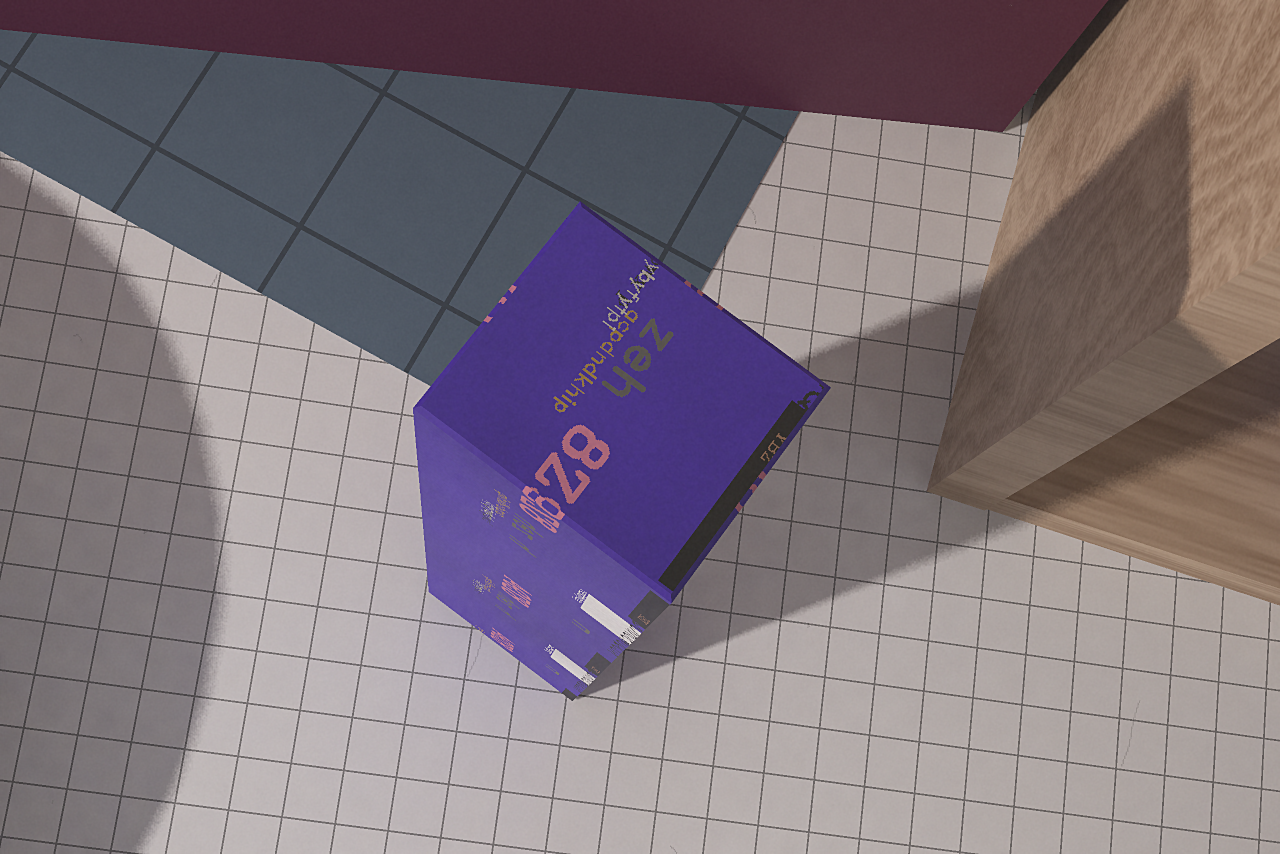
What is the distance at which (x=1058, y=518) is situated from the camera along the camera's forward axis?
0.435m

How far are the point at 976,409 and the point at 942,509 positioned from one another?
0.036m

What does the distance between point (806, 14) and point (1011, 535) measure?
13.8cm

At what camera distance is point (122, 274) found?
437mm

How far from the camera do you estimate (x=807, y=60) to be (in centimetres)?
43.4

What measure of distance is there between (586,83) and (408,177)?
0.051 meters

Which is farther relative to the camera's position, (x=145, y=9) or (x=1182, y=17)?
(x=145, y=9)

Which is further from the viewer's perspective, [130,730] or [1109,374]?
[130,730]

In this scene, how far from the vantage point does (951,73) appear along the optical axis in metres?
0.436

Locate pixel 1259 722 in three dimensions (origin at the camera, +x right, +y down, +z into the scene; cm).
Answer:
(15.3, 7.3, 44.3)

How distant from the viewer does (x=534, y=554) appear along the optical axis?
0.276 metres

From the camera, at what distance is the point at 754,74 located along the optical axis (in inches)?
17.48

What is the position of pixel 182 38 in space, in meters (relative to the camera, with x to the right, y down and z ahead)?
(-0.114, -0.096, 0.445)

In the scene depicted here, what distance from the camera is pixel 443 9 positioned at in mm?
420

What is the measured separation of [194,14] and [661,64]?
0.113 meters

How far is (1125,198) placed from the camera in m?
0.349

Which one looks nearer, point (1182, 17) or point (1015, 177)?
point (1182, 17)
